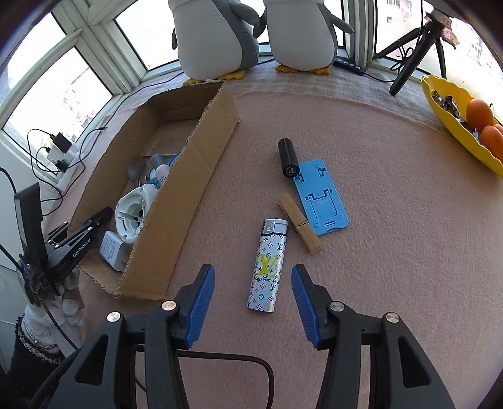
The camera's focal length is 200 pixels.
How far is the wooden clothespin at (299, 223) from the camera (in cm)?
17.9
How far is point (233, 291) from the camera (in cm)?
16.6
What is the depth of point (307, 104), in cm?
23.5
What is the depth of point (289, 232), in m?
0.174
